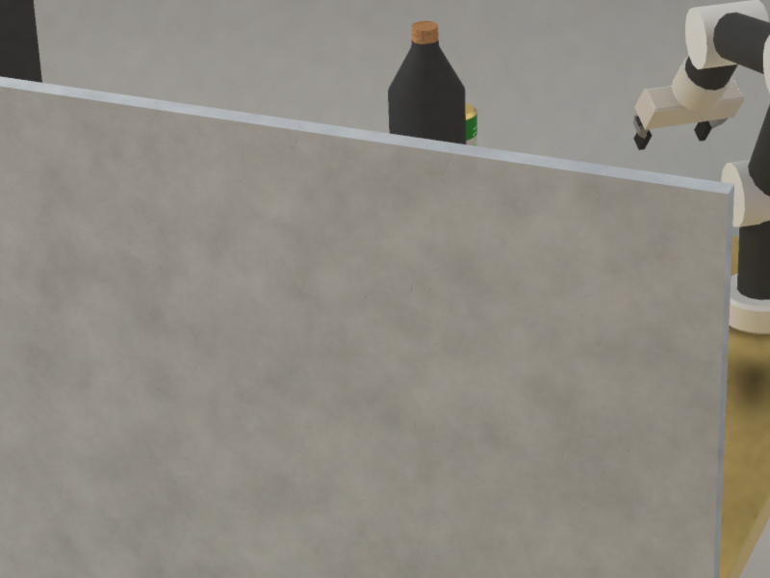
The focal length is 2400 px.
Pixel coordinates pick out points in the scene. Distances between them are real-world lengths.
distance from the spot at (393, 488) to the spot at (439, 394):
0.12 meters
the spot at (643, 130) z distance from camera:
2.88 meters
estimated depth of the spot at (14, 508):
2.48 meters
the spot at (663, 303) camera distance:
2.06 meters
depth at the spot at (393, 488):
2.27 meters
Euclidean the spot at (708, 126)–the spot at (14, 508):
1.00 meters
